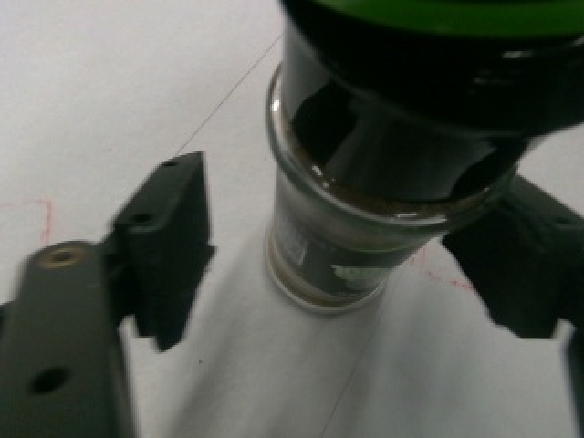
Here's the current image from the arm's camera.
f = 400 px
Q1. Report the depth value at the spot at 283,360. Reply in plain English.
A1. The spot at 283,360 sits about 12.3 cm away.

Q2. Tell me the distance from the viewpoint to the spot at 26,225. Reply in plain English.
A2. Close to 13.5 cm.

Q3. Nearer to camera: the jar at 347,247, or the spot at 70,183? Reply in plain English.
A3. Pretty sure it's the jar at 347,247.

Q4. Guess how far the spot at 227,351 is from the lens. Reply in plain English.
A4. It's 12.3 cm away.

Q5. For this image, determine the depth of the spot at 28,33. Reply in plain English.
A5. About 16.8 cm from the camera.

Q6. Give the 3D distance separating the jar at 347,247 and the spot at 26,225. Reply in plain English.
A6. About 11.9 cm, straight-line.

